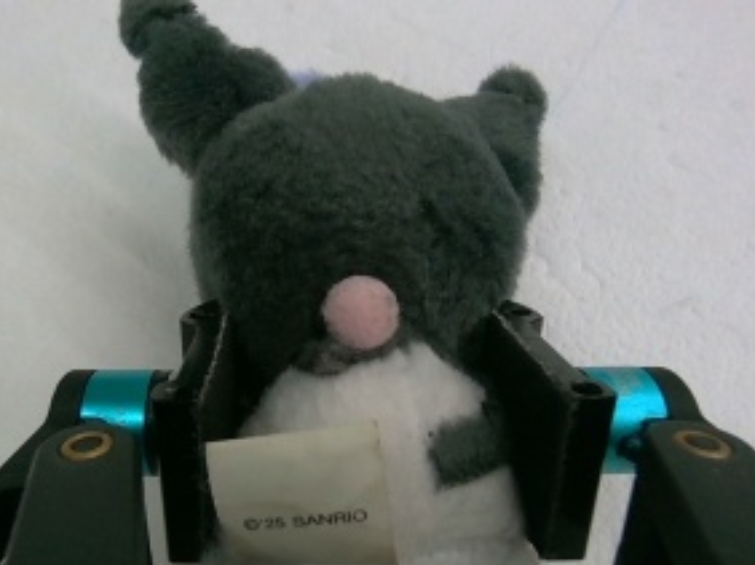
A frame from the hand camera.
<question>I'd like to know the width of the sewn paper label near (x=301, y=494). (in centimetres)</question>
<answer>2.0</answer>
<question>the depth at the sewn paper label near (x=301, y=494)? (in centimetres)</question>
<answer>6.8</answer>
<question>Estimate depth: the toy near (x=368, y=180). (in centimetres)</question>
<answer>7.8</answer>
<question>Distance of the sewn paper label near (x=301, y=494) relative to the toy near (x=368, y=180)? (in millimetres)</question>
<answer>41</answer>
